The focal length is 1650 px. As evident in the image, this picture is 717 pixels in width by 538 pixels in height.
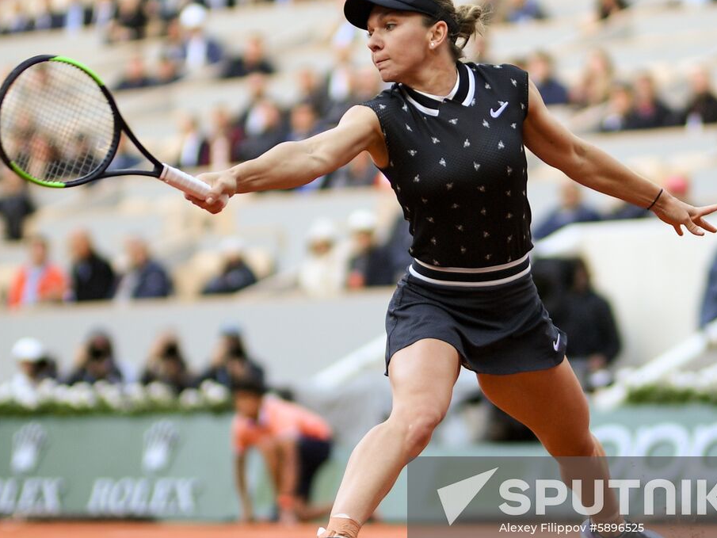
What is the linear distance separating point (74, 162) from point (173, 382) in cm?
873

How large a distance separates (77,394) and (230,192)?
31.9 feet

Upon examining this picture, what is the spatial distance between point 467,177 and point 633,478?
235 inches

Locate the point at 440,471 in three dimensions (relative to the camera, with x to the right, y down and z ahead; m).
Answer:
(0.65, 1.59, 12.92)

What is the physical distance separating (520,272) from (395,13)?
108cm

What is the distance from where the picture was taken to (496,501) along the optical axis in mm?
12591

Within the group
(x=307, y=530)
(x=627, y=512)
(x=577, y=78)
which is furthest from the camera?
(x=577, y=78)

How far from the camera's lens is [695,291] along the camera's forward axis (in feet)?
47.3

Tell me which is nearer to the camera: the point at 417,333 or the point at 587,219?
the point at 417,333

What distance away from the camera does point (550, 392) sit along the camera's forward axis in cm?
623

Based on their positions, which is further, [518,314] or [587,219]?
[587,219]

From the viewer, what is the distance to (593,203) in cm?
1607

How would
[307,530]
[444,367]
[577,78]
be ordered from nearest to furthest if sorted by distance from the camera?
[444,367] → [307,530] → [577,78]

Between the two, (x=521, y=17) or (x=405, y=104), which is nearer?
(x=405, y=104)

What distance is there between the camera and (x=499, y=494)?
12.7m

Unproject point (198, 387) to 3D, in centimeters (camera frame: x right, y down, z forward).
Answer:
(-144, 106, 1483)

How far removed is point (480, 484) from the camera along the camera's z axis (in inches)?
514

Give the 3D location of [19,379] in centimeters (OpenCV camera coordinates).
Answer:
(-327, 107, 1586)

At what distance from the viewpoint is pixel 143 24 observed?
81.4 ft

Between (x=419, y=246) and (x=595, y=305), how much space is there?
781cm

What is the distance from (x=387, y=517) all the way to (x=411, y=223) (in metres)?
7.20

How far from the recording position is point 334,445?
13.6 meters

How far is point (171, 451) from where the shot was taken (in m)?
14.1
